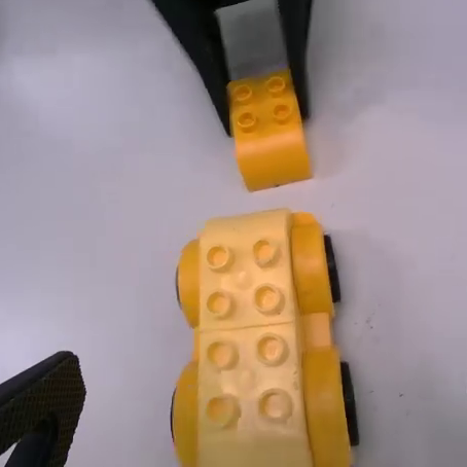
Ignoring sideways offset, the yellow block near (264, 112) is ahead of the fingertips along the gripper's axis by 120 mm.
